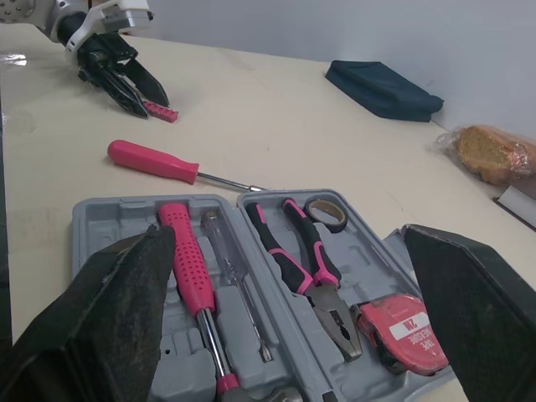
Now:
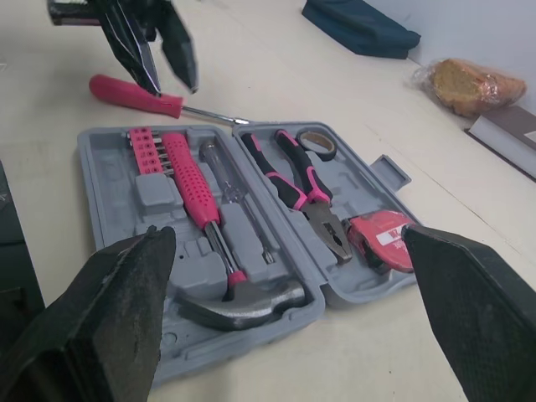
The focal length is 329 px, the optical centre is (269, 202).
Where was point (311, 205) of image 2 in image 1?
[317, 288]
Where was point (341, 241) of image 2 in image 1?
[349, 334]
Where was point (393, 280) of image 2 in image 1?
[409, 387]
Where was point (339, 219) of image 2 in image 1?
[348, 304]
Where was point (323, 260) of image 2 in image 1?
[328, 360]
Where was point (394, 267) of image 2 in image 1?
[410, 368]
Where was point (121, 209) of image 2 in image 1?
hidden
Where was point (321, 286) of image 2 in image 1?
[323, 395]
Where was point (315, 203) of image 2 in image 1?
[321, 286]
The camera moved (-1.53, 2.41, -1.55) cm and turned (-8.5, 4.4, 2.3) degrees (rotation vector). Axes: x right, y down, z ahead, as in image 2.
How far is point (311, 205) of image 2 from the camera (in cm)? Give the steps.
In image 1: (317, 288)
Lens distortion: small
Corrected for the turn = (317, 288) rotated by (8.5, -4.4, -2.3) degrees = (293, 236)
Disparity in y = 236 - 205 = 31 px
Pixels from centre = 236 - 202 = 34 px
Depth = (focal length * move down - pixels from centre * move ahead) / disparity = (329 * 2.41 - 34 * (-1.55)) / 31 = (792.89 - (-52.7)) / 31 = 845.59 / 31 = 27.3 cm
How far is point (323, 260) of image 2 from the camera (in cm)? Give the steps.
In image 1: (328, 360)
Lens distortion: small
Corrected for the turn = (328, 360) rotated by (8.5, -4.4, -2.3) degrees = (305, 300)
Disparity in y = 300 - 260 = 40 px
Pixels from centre = 300 - 202 = 98 px
Depth = (focal length * move down - pixels from centre * move ahead) / disparity = (329 * 2.41 - 98 * (-1.55)) / 40 = (792.89 - (-151.9)) / 40 = 944.79 / 40 = 23.6 cm
